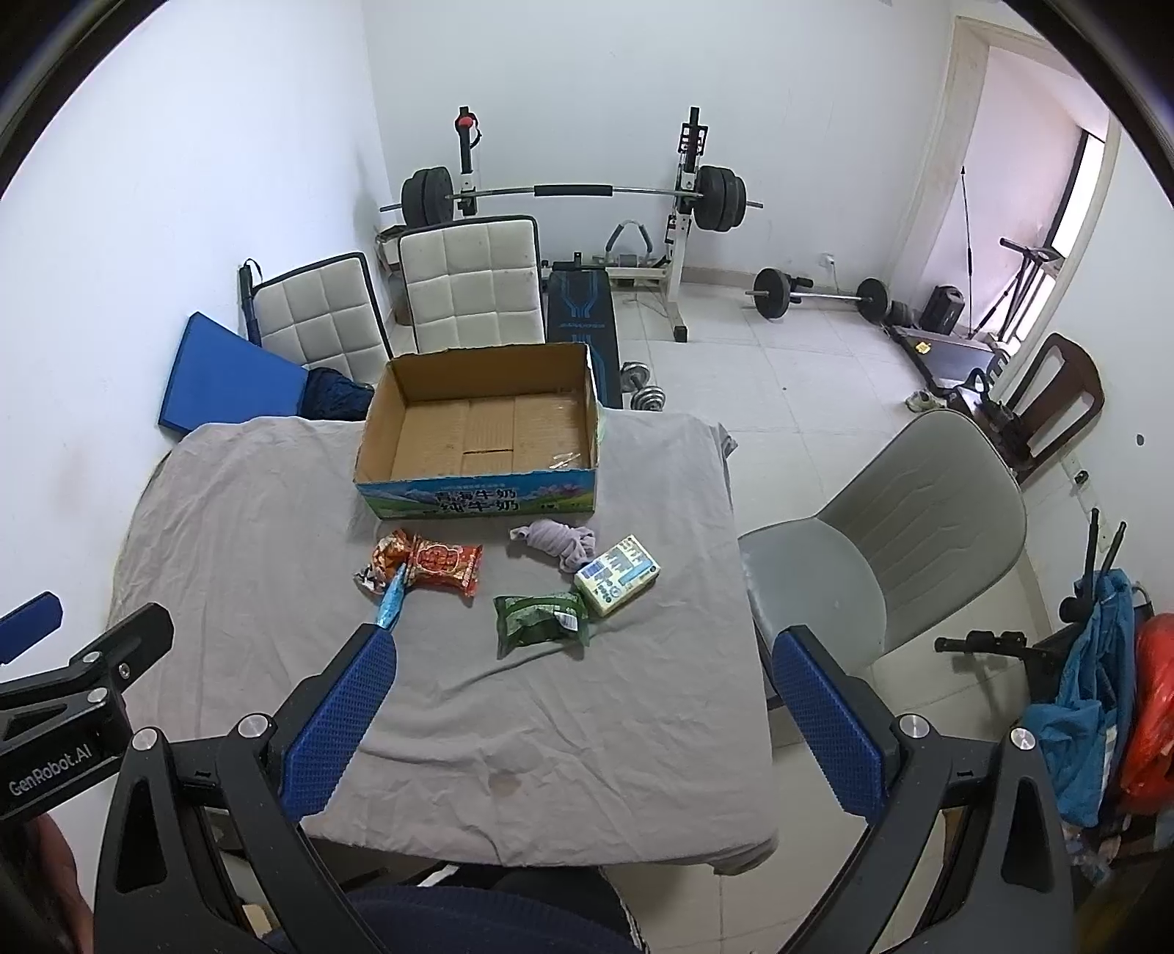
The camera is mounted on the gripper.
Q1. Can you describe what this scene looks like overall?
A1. A cloth-covered table stands in a white-walled room, with a cardboard box and a handful of small packaged items on it. Exercise equipment, including barbells and a weight rack, is set up behind it, and chairs stand nearby. Parts of black grippers with blue pads show at the front.

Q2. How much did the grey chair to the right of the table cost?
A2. I can't tell the chair's price from a photo.

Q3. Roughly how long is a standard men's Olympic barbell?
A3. It is about 2.2 metres long.

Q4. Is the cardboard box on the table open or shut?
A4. Open at the top

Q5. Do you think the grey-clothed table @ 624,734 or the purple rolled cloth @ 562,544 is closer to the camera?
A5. the grey-clothed table

